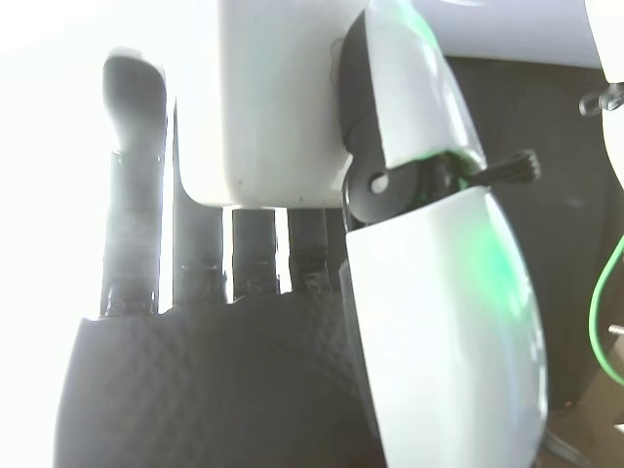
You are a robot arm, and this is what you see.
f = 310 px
In this image, the depth of the spot at pixel [540, 152] is roughly 572 millimeters.
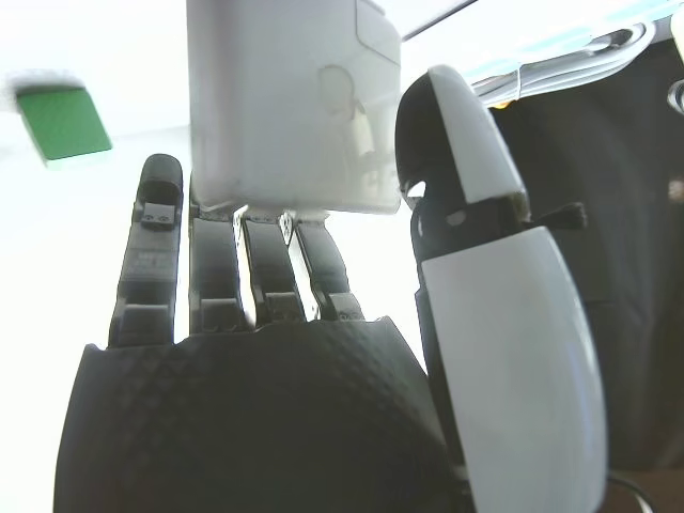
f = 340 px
In this image, the depth of the spot at pixel [633, 32] is roughly 256 millimeters.
